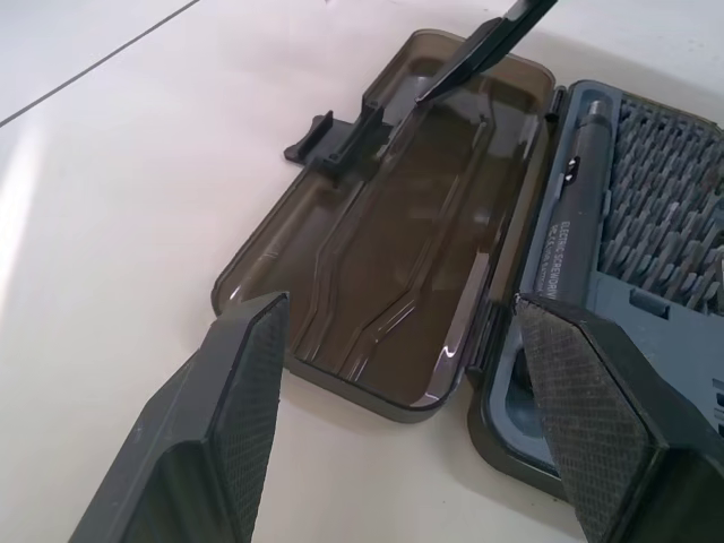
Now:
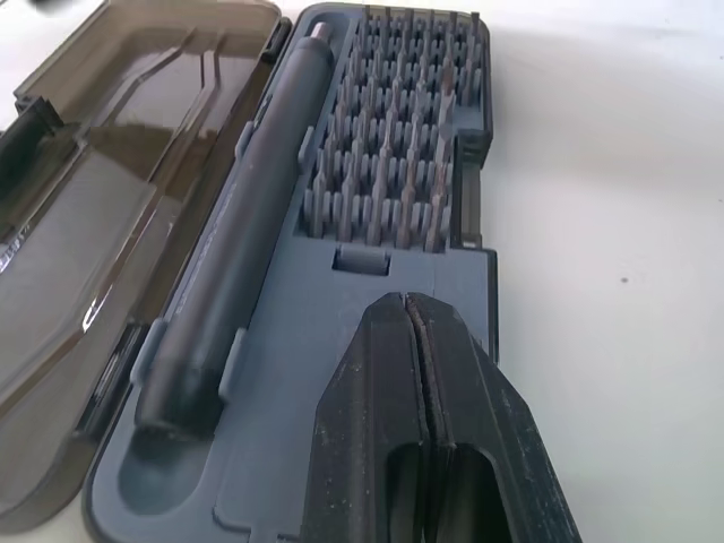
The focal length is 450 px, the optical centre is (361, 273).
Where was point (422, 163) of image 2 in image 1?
[694, 242]
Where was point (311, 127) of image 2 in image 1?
[609, 191]
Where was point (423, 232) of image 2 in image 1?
[689, 294]
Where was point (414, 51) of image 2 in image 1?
[675, 145]
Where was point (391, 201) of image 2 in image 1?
[674, 266]
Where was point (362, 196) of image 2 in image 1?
[653, 256]
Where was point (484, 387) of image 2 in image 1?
on the gripper
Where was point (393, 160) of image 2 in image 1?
[671, 234]
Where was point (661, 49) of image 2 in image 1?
out of view
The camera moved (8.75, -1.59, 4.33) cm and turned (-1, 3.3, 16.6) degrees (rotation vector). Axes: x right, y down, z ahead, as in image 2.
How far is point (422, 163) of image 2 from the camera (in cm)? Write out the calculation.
Match in image 1: (694, 242)
Lens distortion: small
Corrected for the turn = (694, 242) rotated by (1, -3.3, -16.6) degrees = (634, 149)
Parallax in x = 634 - 422 = 212 px
Pixels from centre = 634 - 361 = 273 px
Depth = (focal length · move right - pixels from centre · move ahead) / parallax = (450 · 8.75 - 273 · 4.33) / 212 = (3937.5 - 1182.09) / 212 = 2755.41 / 212 = 13.0 cm
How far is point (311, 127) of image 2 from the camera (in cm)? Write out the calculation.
Match in image 1: (609, 191)
Lens distortion: small
Corrected for the turn = (609, 191) rotated by (1, -3.3, -16.6) degrees = (544, 123)
Parallax in x = 544 - 311 = 233 px
Pixels from centre = 544 - 361 = 183 px
Depth = (focal length · move right - pixels from centre · move ahead) / parallax = (450 · 8.75 - 183 · 4.33) / 233 = (3937.5 - 792.39) / 233 = 3145.11 / 233 = 13.5 cm
